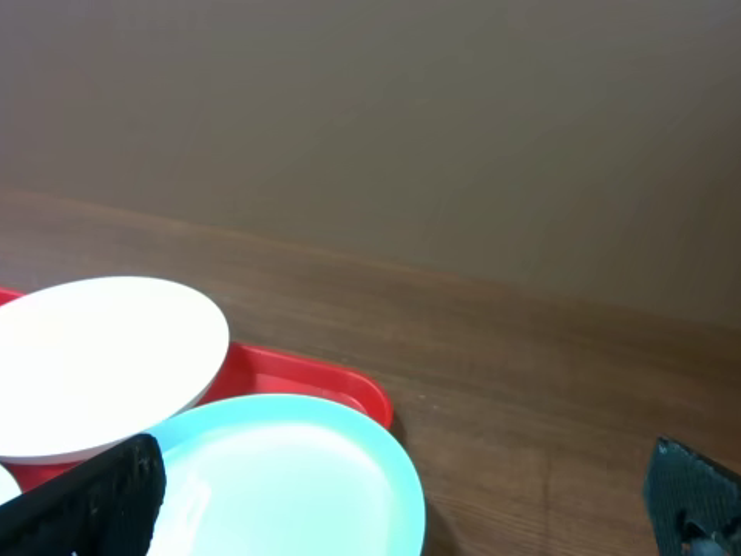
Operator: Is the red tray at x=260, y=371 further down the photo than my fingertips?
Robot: No
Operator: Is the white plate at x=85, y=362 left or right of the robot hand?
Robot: Left
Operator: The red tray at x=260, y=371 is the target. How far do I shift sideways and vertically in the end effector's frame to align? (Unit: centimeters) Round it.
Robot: Left by 12 cm and down by 16 cm
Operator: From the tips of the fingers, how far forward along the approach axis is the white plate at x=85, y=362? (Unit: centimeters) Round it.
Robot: 24 cm
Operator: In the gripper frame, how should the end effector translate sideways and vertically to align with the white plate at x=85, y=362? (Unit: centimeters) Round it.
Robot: Left by 24 cm and down by 14 cm
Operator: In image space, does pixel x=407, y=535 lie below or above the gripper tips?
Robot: Below
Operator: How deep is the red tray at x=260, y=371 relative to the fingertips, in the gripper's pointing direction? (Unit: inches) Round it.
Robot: 10 in
